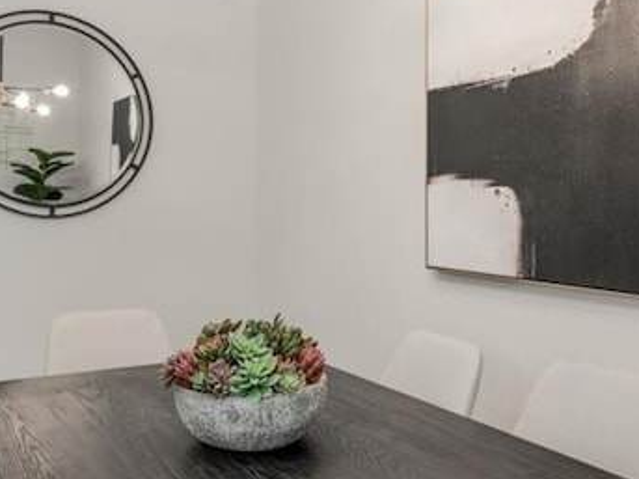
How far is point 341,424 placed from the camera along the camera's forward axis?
162cm

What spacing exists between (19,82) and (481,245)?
214 centimetres

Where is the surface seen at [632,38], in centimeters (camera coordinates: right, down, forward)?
(79, -51, 178)

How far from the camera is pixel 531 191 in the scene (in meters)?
2.08

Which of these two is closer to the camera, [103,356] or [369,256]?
[103,356]

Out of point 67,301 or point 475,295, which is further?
point 67,301

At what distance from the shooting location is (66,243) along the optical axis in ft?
10.6

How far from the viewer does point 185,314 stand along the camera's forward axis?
3.52m

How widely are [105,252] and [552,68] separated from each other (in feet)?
7.15

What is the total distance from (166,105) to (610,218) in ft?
7.38

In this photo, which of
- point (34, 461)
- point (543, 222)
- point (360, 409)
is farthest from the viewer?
point (543, 222)

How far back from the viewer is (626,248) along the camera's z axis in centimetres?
182

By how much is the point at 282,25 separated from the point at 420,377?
2.03 metres

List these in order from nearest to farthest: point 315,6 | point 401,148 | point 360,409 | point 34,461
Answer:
1. point 34,461
2. point 360,409
3. point 401,148
4. point 315,6

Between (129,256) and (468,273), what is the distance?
1725 mm

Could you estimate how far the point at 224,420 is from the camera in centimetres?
136

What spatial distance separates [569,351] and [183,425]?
113 cm

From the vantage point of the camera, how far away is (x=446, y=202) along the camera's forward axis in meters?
2.42

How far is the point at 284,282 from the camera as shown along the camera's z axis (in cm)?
345

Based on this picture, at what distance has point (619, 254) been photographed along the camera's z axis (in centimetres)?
184

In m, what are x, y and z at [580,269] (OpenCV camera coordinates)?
(0.71, 0.08, 1.95)

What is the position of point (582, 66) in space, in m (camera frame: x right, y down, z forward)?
(0.71, -0.47, 1.92)

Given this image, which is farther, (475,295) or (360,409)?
(475,295)
